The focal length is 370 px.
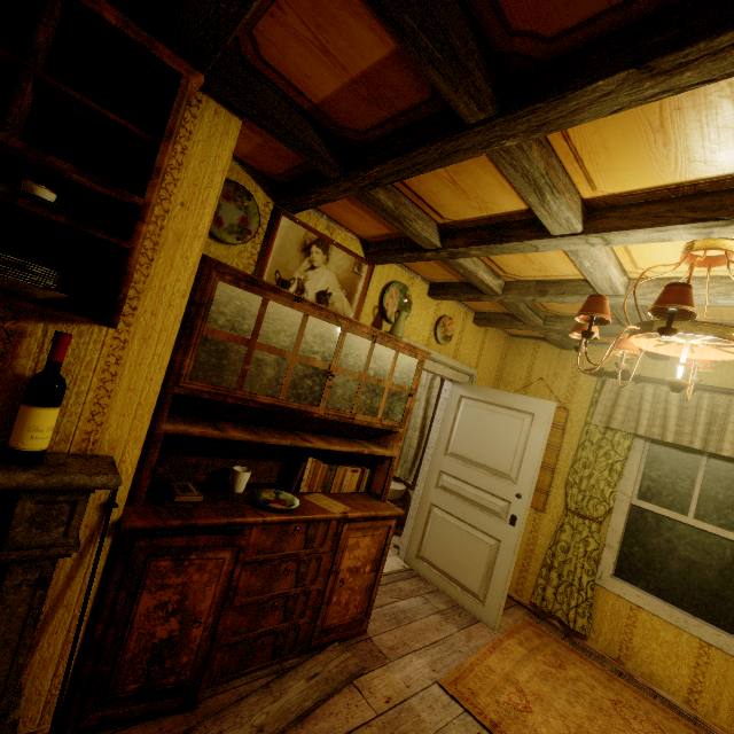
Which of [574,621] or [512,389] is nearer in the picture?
[574,621]

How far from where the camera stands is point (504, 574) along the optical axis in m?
3.28

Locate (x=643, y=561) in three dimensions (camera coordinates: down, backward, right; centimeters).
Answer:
(178, -336, 253)

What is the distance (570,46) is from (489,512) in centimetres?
343

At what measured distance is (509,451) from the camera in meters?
3.50

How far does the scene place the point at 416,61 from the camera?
112cm

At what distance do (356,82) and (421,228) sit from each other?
96 cm

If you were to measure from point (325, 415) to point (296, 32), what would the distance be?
6.09 feet

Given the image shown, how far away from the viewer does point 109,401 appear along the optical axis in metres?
1.52

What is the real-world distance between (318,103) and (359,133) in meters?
0.22

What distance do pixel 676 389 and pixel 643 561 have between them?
2548mm

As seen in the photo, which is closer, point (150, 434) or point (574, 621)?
point (150, 434)

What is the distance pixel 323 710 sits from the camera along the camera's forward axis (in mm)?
2053

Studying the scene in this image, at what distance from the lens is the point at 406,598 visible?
3.42 meters

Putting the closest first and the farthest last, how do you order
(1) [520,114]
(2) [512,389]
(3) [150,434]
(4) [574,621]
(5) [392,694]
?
(1) [520,114]
(3) [150,434]
(5) [392,694]
(4) [574,621]
(2) [512,389]

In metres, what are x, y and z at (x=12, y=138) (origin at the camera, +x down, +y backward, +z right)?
(-0.64, -1.03, -0.99)

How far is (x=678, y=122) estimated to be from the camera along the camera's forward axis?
120cm

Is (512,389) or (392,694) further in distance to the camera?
(512,389)

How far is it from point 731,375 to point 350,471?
336 cm

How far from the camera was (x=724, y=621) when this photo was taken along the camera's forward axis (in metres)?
2.93

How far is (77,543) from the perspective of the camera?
1.39 metres

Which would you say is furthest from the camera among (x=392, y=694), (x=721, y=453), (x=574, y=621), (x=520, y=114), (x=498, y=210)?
(x=574, y=621)

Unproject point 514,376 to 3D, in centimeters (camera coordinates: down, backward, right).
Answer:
(12, -454, 182)
